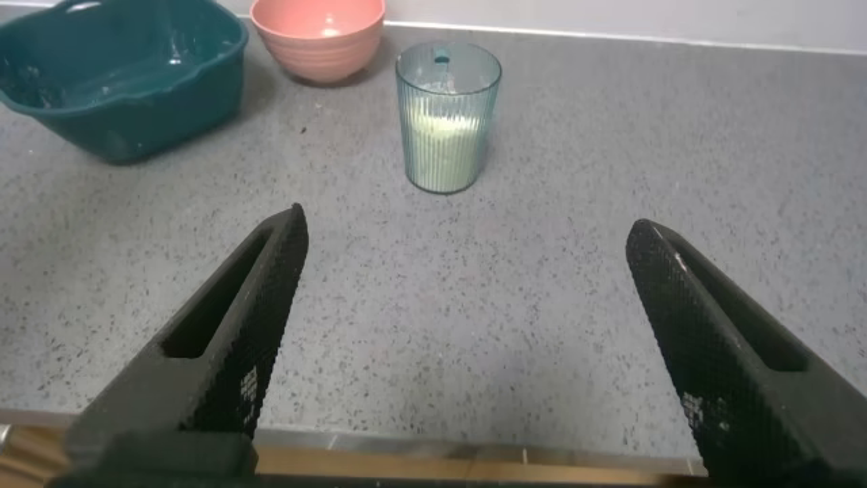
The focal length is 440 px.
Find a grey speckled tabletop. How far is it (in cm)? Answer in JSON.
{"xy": [569, 271], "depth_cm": 35.5}
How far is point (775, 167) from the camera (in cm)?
44.6
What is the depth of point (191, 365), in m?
0.070
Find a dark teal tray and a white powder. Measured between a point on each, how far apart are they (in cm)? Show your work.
Dark teal tray: at (121, 75), depth ≈ 49.1 cm
White powder: at (443, 140), depth ≈ 35.6 cm
Gap across the image ≈ 37.5 cm
Depth gap = 49.1 - 35.6 = 13.5 cm
Distance = √(gap across the image² + depth gap²) = √(37.5² + 13.5²) = 39.9 cm
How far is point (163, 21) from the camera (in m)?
0.484
